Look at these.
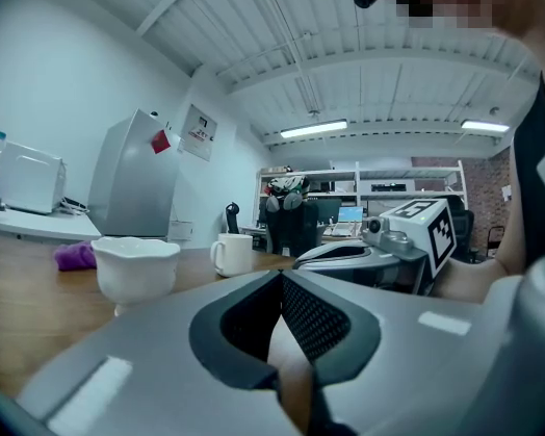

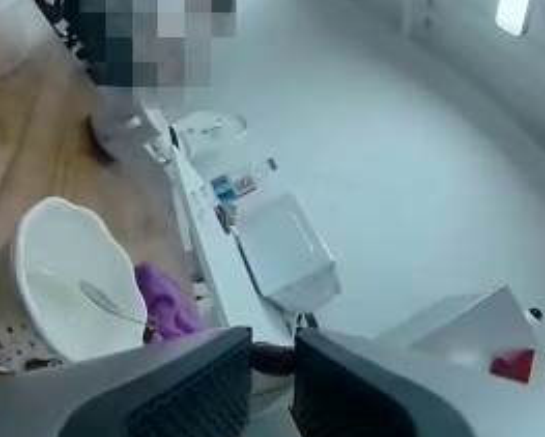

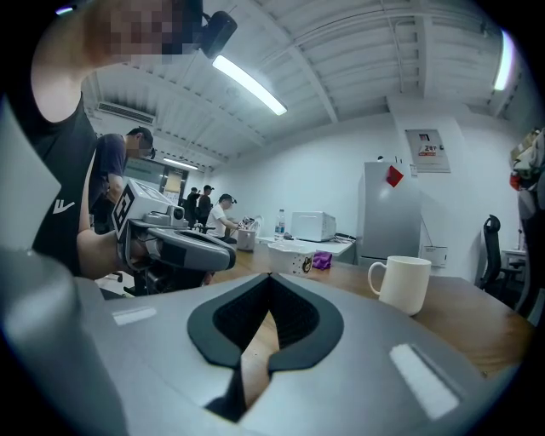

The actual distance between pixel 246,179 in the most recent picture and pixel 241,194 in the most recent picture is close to 366 millimeters.
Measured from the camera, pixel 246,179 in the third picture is 2820 millimeters away.
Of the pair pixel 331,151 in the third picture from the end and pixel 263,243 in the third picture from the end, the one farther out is pixel 331,151 in the third picture from the end.
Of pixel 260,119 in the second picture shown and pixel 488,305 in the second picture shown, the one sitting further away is pixel 260,119 in the second picture shown.
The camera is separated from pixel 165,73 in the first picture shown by 1164 millimeters.
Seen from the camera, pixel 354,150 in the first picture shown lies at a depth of 2694 millimeters.
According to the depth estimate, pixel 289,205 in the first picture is 1031 millimeters from the camera.
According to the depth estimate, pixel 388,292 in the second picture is 1515 millimeters from the camera.
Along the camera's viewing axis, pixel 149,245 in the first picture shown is 187 millimeters out.
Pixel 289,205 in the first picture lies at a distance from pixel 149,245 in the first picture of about 898 millimeters.
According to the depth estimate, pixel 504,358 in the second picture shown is 820 millimeters from the camera.
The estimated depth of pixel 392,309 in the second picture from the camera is 1477 millimeters.
